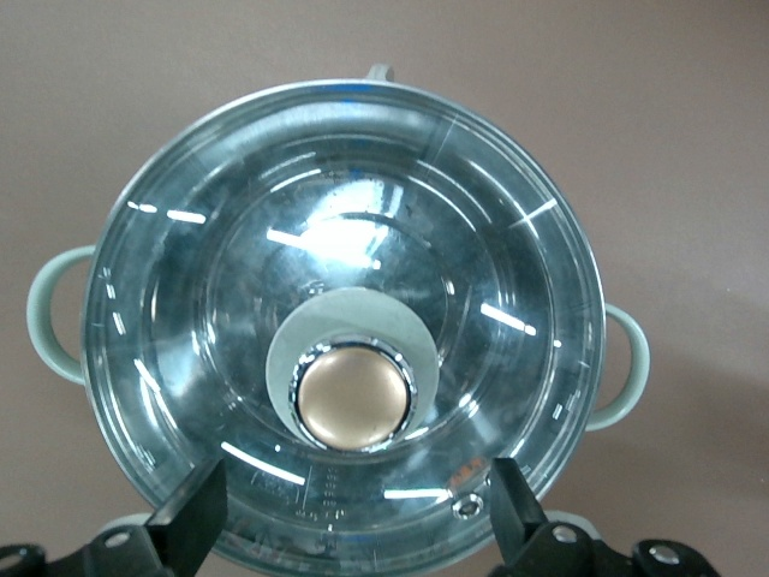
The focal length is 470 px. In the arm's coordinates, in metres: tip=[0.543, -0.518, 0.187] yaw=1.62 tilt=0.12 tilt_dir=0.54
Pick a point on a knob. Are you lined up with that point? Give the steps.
Knob: pixel (353, 396)
Going straight down, the gripper lands at: (359, 461)
Offset right in the image ~ -0.001 m
Offset up in the image ~ 0.025 m
Image right, in the arm's axes = (cos(yaw), sin(yaw)) = (cos(1.62), sin(1.62)) = (-0.049, 0.999)
Image up, in the arm's axes = (-sin(yaw), cos(yaw)) = (-0.999, -0.049)
Move = offset right * image right + offset up * image up = -0.001 * (-0.049, 0.999) + 0.025 * (-0.999, -0.049) = (-0.025, -0.002) m
Target = tip + move = (0.543, -0.518) + (-0.025, -0.002) = (0.518, -0.520) m
Distance to move = sqrt((-0.025)**2 + (-0.002)**2) = 0.025 m
Lined up (within 0.02 m)? 0.025 >= 0.02, so no
